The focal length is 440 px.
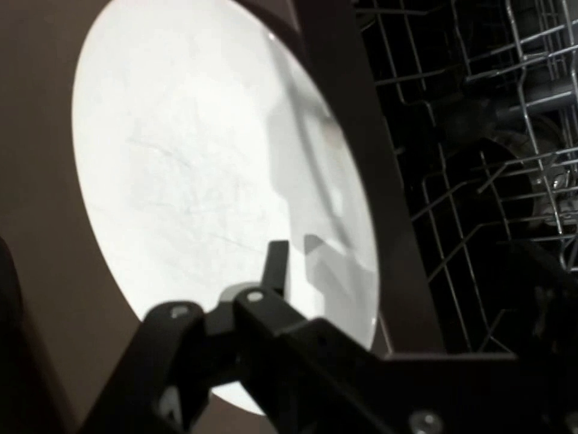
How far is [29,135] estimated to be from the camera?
1.200ft

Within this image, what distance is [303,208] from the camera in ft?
0.560

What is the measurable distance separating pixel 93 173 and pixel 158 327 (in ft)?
0.563

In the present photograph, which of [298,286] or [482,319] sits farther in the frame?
[482,319]

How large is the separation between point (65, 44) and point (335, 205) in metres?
0.229

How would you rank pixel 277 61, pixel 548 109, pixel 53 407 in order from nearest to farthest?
pixel 277 61, pixel 548 109, pixel 53 407

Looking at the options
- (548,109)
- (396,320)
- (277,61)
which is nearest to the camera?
(277,61)

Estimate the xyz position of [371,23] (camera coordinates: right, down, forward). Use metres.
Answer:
(0.071, -0.166, 0.376)

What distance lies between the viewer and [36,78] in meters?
0.330

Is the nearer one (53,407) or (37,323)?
(37,323)

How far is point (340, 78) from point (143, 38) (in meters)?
0.088

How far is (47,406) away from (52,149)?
14.66 inches

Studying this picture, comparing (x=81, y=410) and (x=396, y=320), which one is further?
(x=81, y=410)

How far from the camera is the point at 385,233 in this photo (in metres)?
0.179

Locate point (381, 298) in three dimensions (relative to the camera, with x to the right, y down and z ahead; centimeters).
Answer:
(3.7, 3.2, 17.2)

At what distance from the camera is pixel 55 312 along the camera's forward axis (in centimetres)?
45.1

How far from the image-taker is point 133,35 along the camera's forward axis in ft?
0.646

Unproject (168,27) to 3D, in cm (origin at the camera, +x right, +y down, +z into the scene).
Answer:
(-4.8, -7.7, 18.3)

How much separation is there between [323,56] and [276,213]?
6.3 cm

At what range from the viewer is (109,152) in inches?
9.40

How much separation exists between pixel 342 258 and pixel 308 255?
17mm

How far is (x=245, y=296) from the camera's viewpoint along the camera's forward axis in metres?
0.119

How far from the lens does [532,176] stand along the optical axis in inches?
16.57
